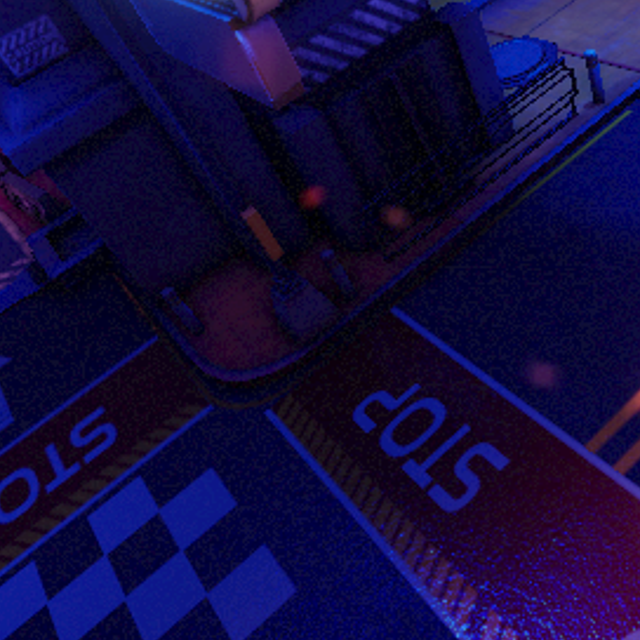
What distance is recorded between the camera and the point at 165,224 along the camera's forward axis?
14.5 meters

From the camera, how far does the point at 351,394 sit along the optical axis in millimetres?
11677

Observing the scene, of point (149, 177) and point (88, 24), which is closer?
point (88, 24)

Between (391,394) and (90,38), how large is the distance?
755 centimetres

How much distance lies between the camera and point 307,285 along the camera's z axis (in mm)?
12323

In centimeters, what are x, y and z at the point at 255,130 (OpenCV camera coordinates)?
(-103, -342, 1375)

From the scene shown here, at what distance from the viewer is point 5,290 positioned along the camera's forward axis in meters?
18.4

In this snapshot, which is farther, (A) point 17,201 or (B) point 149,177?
(A) point 17,201

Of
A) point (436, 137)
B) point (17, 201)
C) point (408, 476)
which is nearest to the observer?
point (408, 476)

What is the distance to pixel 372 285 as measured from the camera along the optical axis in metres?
12.9

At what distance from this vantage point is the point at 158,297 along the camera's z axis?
15046 millimetres

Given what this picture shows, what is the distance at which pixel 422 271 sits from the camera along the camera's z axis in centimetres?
1287

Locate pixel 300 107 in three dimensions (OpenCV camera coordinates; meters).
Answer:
(-0.23, -3.52, 12.46)

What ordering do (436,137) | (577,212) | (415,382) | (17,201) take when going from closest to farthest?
(415,382)
(577,212)
(436,137)
(17,201)

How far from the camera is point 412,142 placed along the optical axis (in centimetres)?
1315

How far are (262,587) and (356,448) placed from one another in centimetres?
217

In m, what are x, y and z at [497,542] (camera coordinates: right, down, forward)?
(2.19, 2.66, 8.96)

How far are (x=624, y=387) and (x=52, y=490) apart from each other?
9.11 metres

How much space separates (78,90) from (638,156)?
943 centimetres

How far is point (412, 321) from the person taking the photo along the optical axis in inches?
479

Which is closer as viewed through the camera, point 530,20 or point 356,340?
point 356,340

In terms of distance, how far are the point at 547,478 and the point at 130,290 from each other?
10.1 meters

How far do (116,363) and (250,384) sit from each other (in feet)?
11.0
